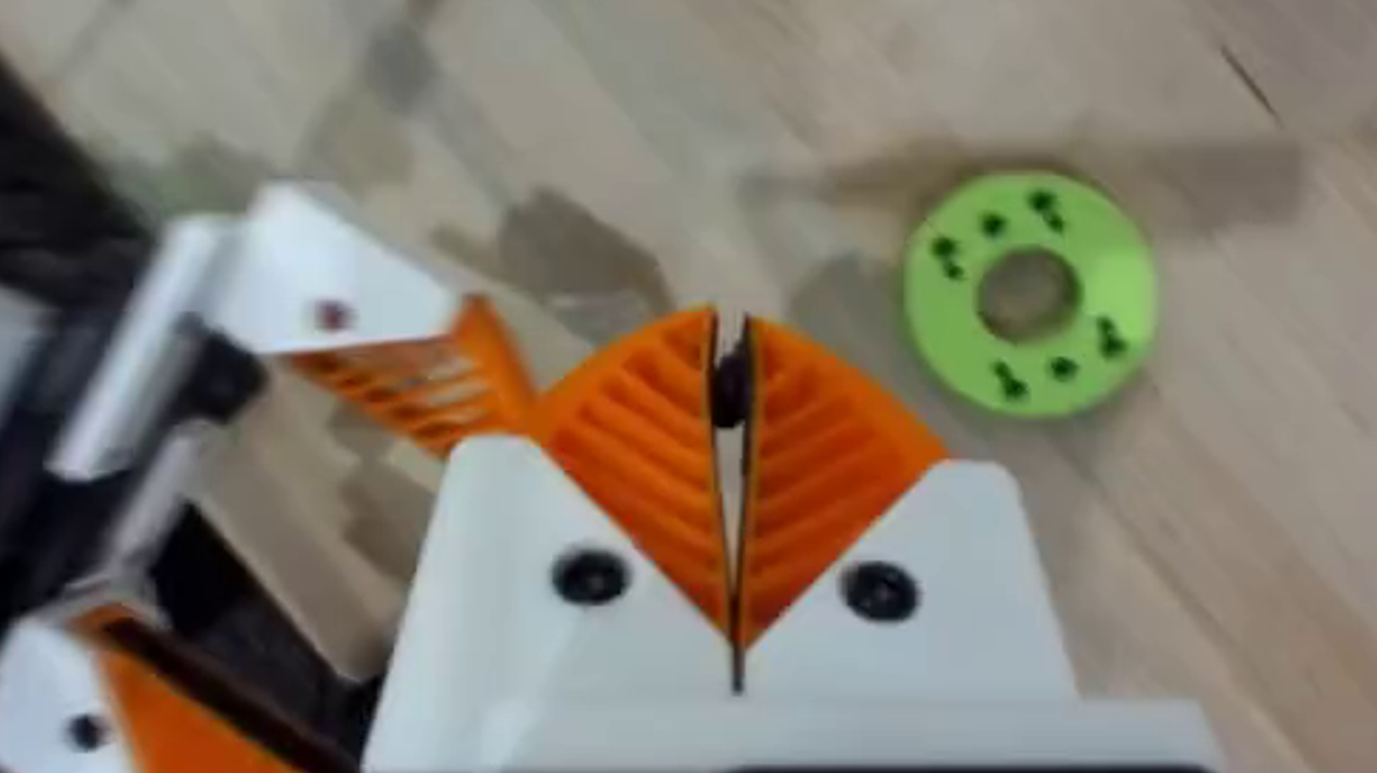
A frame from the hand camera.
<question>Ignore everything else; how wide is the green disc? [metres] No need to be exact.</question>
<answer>0.09 m</answer>
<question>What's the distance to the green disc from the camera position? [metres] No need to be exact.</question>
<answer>0.38 m</answer>
